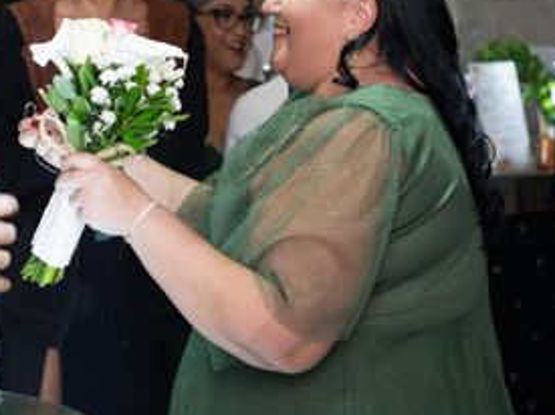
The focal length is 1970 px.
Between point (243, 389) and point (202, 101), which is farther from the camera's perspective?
point (202, 101)

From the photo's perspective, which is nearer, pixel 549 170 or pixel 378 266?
pixel 378 266

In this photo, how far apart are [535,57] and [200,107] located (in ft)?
6.21

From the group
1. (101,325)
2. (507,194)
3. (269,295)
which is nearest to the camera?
(269,295)

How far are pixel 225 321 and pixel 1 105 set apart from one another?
1999mm

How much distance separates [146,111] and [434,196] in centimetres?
55

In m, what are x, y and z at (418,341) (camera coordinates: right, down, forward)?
(0.22, 0.21, 3.01)

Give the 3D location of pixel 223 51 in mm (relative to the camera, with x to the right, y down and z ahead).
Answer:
(-156, -449, 5642)

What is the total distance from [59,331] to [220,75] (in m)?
1.24

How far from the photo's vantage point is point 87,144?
3215mm

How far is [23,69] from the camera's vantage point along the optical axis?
4706mm

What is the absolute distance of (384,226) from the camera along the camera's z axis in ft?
9.49

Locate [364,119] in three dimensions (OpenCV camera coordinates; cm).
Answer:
(13, -13, 293)

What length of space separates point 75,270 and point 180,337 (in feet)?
1.15

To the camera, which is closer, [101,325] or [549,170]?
[101,325]

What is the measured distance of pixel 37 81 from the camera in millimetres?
4699

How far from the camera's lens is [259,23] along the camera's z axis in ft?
22.1

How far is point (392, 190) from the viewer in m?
2.90

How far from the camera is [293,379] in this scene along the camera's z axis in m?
2.99

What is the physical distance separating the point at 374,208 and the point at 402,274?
15 cm

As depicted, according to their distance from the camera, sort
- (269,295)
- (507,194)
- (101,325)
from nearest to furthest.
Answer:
(269,295), (101,325), (507,194)

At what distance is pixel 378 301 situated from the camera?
9.76ft

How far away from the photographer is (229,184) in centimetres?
310
